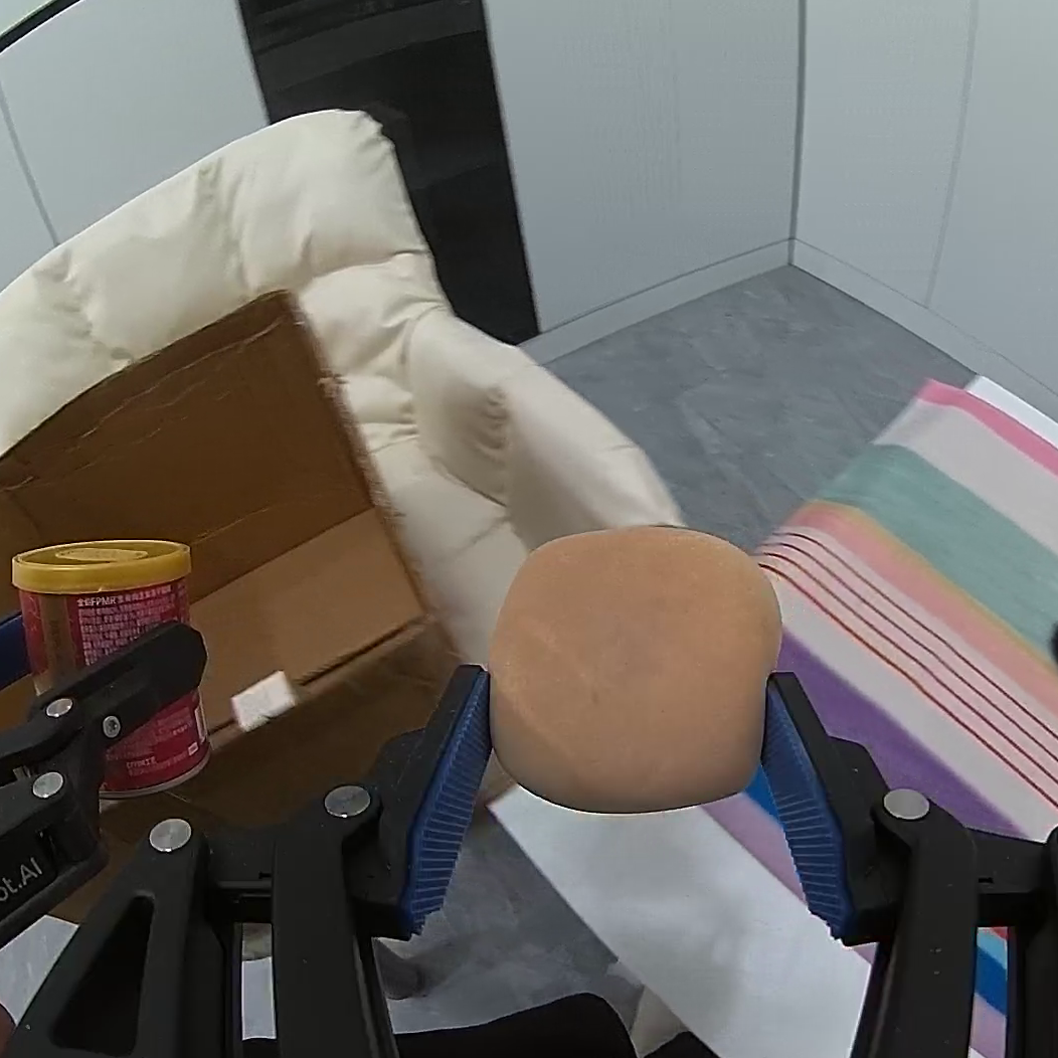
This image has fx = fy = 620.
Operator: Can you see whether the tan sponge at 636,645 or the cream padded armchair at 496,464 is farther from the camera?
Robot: The farther one is the cream padded armchair.
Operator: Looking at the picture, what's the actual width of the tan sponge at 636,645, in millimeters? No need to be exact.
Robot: Around 54 millimetres, I'd say.
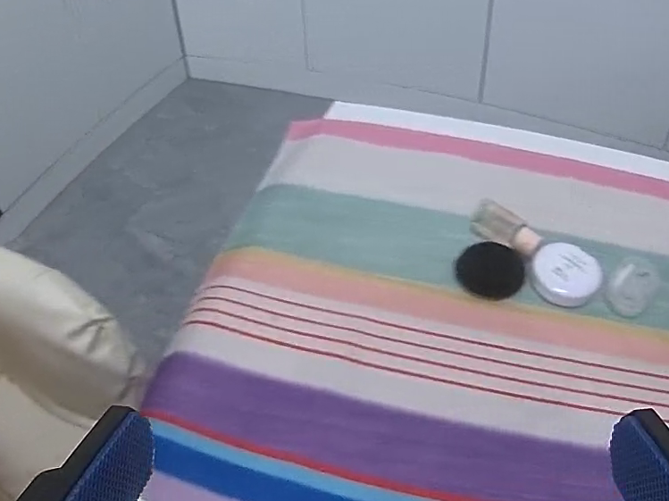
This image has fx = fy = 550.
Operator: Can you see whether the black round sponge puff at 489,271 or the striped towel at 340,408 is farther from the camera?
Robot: The farther one is the black round sponge puff.
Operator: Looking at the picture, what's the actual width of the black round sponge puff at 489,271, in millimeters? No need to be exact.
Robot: Around 55 millimetres, I'd say.
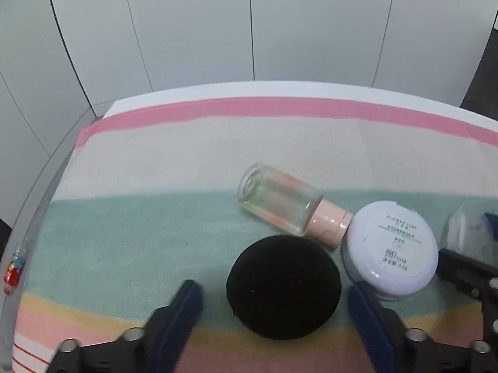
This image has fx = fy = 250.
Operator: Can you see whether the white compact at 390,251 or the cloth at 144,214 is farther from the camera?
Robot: The farther one is the cloth.
